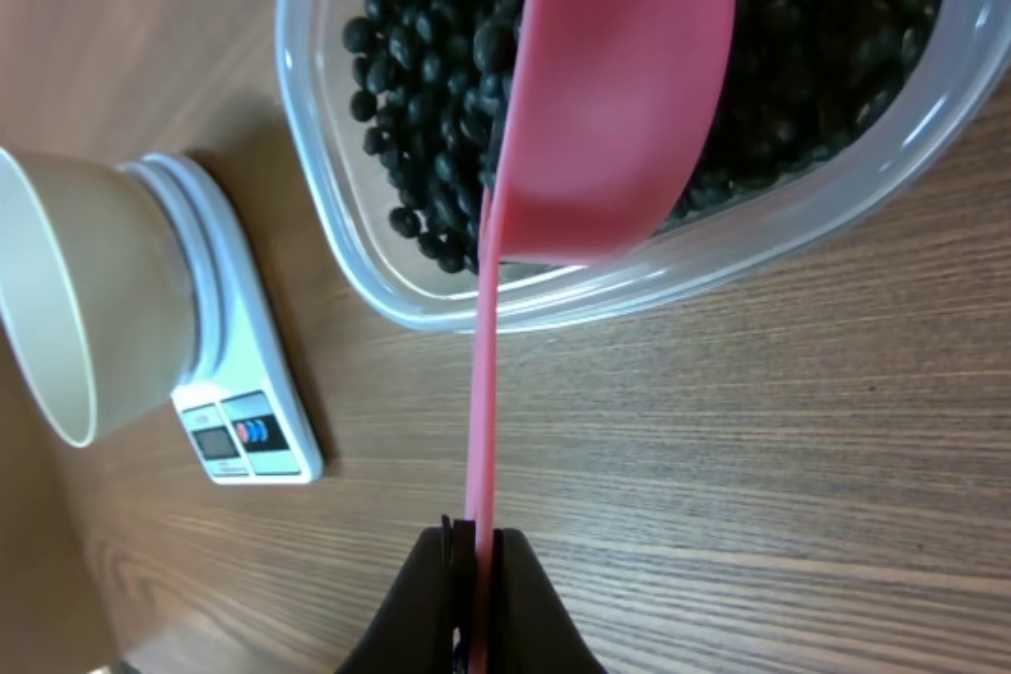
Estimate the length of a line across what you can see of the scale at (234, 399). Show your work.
Actual span: about 21.1 cm
Edge pixels: (151, 156), (266, 483)
Span in the image = sqrt((266 - 151)^2 + (483 - 156)^2) = 347 px
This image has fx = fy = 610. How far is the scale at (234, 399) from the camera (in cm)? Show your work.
Depth = focal length * actual span / span in the image = 610 * 21.1 / 347 = 37.1 cm
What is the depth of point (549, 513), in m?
0.25
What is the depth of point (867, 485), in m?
0.17
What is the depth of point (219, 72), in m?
0.34
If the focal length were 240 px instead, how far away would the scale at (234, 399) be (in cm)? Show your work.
Depth = focal length * actual span / span in the image = 240 * 21.1 / 347 = 14.6 cm
